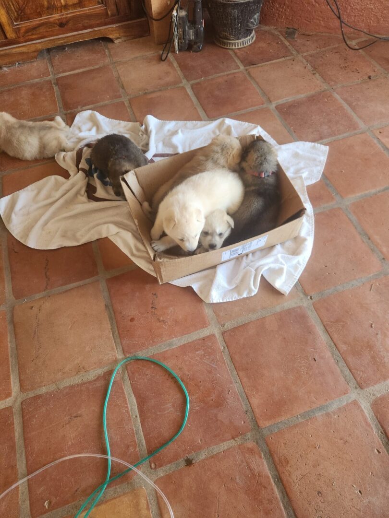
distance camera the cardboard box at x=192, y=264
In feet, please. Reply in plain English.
Estimated at 4.7 feet.
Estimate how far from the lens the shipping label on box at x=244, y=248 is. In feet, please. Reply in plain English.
That's 4.8 feet.
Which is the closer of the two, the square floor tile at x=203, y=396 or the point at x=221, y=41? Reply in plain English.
The square floor tile at x=203, y=396 is nearer.
